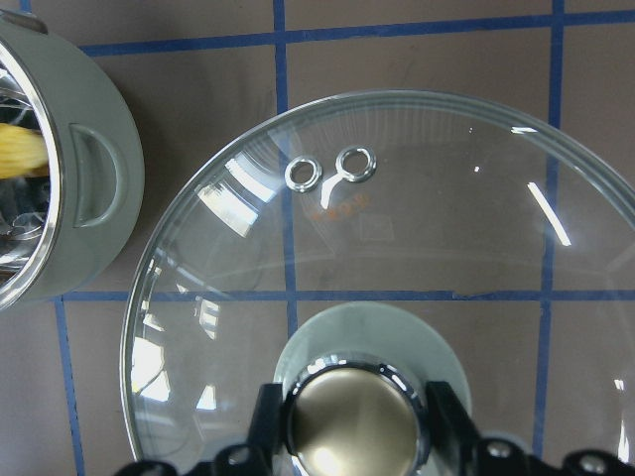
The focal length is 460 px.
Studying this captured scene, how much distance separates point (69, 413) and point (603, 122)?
60.0 centimetres

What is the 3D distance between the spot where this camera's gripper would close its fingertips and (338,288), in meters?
0.273

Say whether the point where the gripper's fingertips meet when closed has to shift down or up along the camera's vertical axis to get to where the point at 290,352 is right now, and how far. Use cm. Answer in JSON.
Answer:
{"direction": "up", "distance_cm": 1.9}

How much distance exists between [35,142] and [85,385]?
0.259 m

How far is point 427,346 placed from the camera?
15.4cm

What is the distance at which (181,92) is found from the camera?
425mm

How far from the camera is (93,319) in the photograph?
18.63 inches

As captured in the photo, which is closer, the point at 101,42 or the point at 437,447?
the point at 437,447

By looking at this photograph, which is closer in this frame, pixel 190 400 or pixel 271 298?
pixel 190 400

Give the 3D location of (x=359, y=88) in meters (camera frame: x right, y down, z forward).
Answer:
(0.032, -0.131, 0.409)

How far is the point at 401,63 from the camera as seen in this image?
1.316 feet

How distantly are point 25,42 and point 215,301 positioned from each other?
0.794 ft

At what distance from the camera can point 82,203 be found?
1.071 feet

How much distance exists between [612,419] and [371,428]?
1.382ft

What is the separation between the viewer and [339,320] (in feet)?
0.515

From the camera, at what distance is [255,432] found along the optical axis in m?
0.123

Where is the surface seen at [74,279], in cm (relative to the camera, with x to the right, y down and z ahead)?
(-20.5, 3.7, 37.8)

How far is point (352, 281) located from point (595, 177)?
0.901ft

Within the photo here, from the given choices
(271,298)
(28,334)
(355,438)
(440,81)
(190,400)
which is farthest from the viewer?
(28,334)

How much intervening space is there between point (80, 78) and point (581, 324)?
47.4 centimetres

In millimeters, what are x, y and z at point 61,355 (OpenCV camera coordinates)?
(-278, 128, 484)

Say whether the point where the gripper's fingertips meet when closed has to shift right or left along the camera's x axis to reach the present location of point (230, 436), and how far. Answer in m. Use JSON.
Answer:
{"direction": "left", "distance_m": 0.060}

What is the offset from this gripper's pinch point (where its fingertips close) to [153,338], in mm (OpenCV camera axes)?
(-92, -10, 60)

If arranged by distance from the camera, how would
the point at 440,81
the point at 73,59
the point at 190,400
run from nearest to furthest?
the point at 190,400
the point at 73,59
the point at 440,81

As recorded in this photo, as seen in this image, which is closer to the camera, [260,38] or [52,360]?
[260,38]

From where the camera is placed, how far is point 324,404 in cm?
13.1

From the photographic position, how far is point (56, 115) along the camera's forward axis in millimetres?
306
